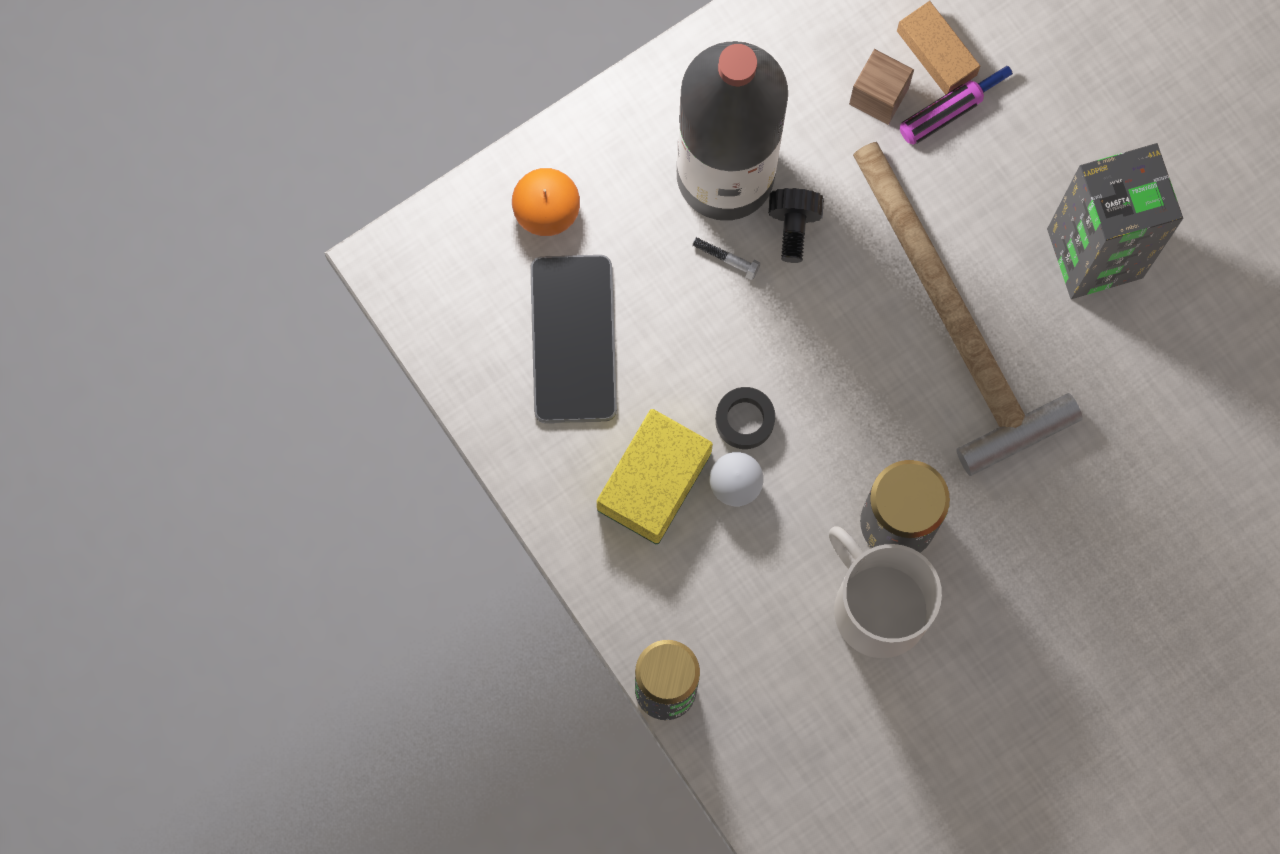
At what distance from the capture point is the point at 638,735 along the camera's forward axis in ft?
11.469

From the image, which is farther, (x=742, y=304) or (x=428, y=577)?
(x=428, y=577)

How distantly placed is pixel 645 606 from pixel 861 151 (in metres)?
0.446

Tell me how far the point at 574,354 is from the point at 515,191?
152 millimetres

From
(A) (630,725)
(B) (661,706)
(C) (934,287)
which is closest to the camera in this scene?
(B) (661,706)

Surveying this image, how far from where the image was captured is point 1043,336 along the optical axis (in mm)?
2660

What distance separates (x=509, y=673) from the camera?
3.510 meters

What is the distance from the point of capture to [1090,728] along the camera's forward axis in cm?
259.1

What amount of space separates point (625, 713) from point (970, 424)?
3.180 ft

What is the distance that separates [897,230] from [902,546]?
0.308 metres

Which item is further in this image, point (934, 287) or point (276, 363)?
point (276, 363)

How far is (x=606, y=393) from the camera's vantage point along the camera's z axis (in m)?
2.640

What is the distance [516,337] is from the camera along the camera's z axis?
2.658 m

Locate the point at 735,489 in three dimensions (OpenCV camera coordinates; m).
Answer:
(0.082, 0.054, 2.588)

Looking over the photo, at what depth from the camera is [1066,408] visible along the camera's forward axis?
262.0cm

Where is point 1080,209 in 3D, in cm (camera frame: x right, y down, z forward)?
(36.8, -18.2, 252.7)

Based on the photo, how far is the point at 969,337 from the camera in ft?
8.640
